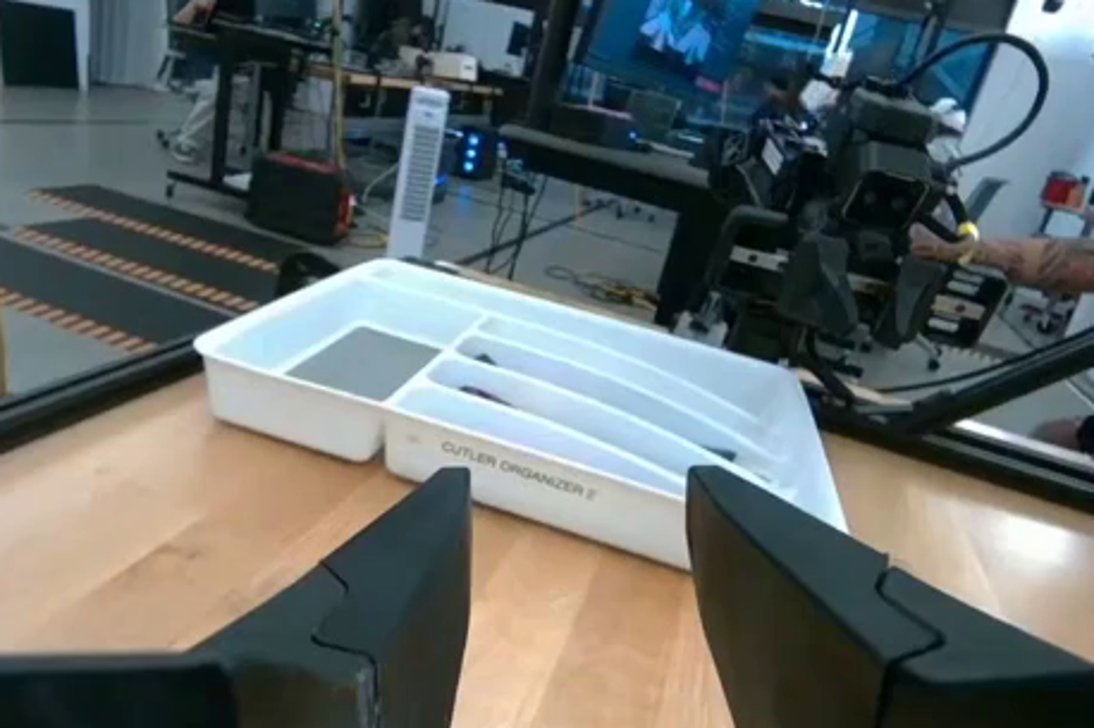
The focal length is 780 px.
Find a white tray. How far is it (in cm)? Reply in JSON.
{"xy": [412, 323], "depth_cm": 66.4}
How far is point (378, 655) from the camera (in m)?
0.06
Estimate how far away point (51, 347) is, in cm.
228.1
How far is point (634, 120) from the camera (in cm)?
136.7
